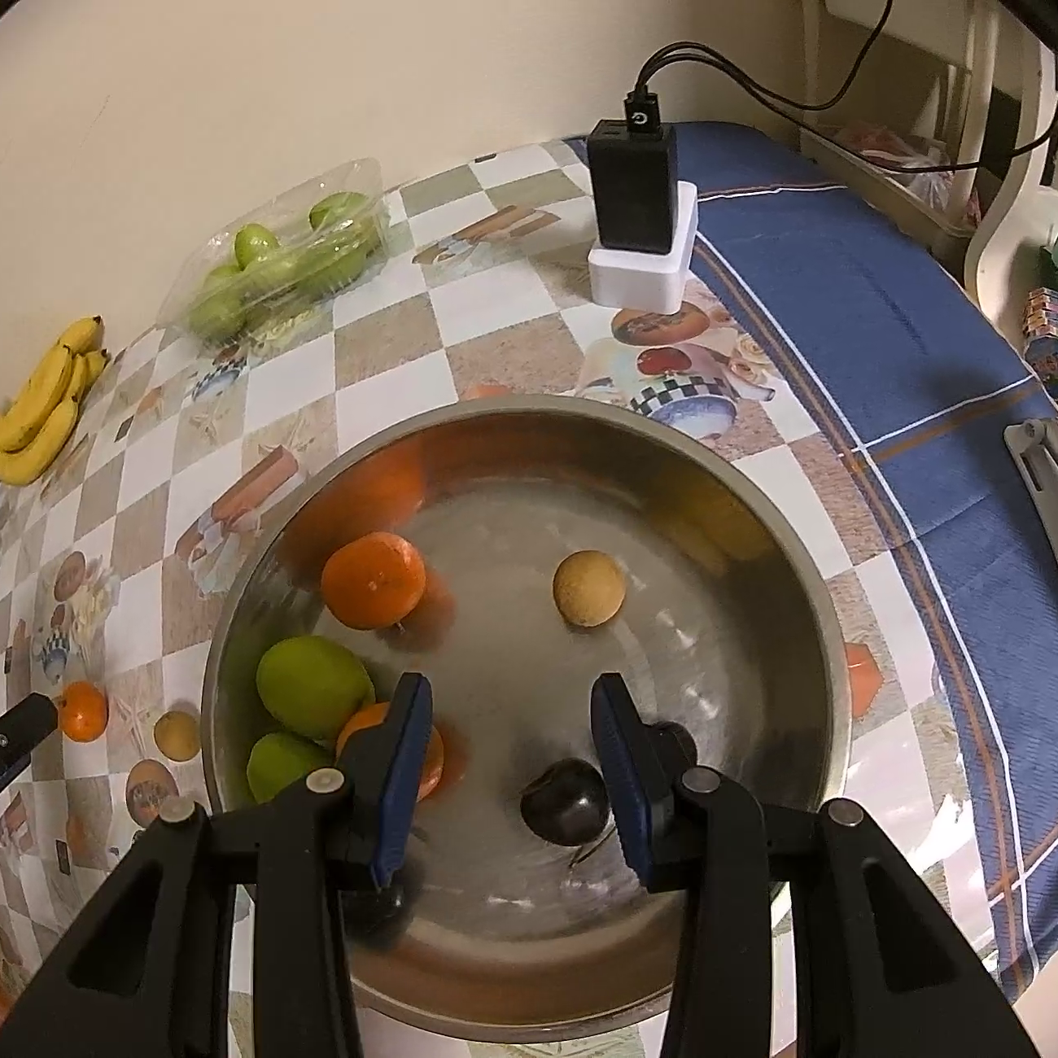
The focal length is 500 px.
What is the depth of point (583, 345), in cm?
23.3
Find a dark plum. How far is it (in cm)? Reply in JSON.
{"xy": [565, 802], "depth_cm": 13.9}
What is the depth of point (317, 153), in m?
0.308
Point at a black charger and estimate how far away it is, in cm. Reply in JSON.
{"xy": [632, 196], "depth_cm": 18.1}
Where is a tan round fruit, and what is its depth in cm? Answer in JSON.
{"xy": [589, 588], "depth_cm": 16.6}
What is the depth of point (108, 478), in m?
0.299
